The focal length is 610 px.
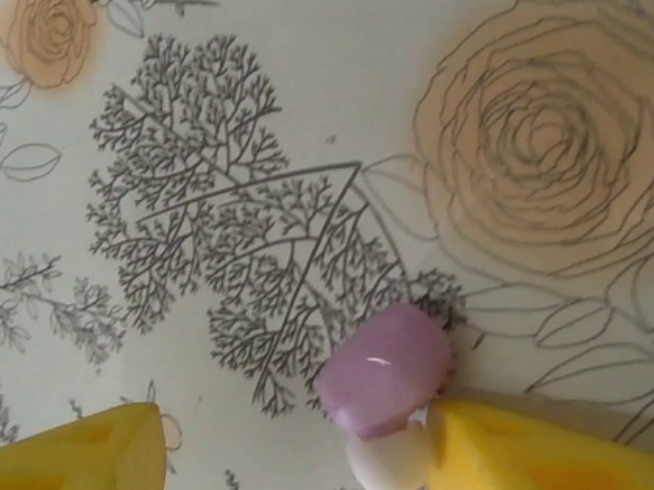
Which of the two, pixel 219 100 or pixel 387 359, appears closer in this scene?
pixel 387 359

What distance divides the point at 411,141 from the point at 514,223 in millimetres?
20

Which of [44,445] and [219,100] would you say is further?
[219,100]

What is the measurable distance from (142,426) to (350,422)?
0.098 feet

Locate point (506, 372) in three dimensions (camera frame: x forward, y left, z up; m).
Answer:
(0.093, -0.026, -0.018)

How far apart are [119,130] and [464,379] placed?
81mm

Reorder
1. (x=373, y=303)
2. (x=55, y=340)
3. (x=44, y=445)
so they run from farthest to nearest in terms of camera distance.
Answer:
(x=55, y=340), (x=373, y=303), (x=44, y=445)

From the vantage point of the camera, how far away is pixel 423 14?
0.300ft

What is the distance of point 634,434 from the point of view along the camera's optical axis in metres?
0.086

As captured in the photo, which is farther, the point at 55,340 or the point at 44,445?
the point at 55,340

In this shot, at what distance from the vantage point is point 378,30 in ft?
0.311

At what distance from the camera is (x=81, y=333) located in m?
0.133

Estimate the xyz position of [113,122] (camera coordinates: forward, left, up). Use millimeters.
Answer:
(122, 44, 25)

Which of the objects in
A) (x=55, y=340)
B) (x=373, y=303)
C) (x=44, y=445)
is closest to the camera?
(x=44, y=445)

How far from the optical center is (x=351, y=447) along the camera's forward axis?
0.100 metres

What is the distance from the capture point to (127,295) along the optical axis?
0.125m

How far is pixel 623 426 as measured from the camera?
87 millimetres

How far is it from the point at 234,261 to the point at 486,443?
2.15 inches

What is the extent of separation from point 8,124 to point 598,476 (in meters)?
0.135

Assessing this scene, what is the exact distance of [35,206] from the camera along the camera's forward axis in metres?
0.136

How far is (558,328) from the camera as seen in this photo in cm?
8.9

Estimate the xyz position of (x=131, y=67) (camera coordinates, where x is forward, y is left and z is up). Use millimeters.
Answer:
(119, 39, 36)
